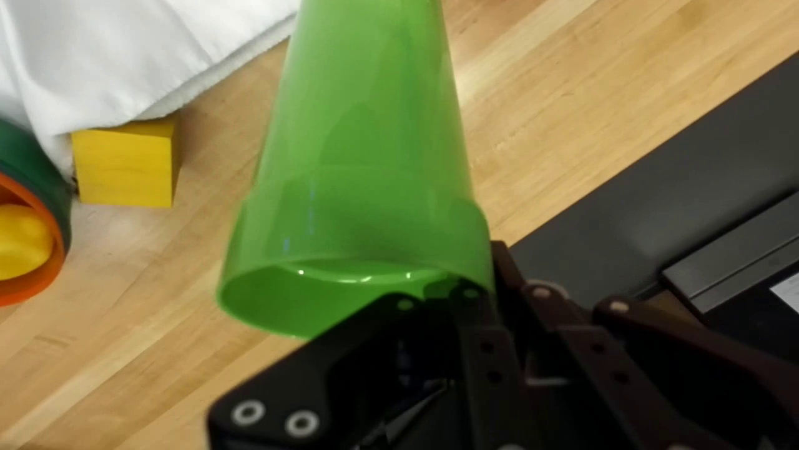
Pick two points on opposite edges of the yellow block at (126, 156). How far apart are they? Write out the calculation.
Physical size ≈ 5.1 cm
Opposite edges: (123, 125), (131, 205)
Size in the image = √((131 - 123)² + (205 - 125)²) = 80 px
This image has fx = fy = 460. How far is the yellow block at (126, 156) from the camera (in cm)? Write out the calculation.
Distance = focal length · physical size / size in the image = 460 · 5.1 / 80 = 29.3 cm
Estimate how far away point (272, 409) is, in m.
0.08
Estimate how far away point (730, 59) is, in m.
0.40
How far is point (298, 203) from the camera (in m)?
0.12
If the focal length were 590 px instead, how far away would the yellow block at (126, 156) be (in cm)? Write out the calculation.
Distance = focal length · physical size / size in the image = 590 · 5.1 / 80 = 37.6 cm
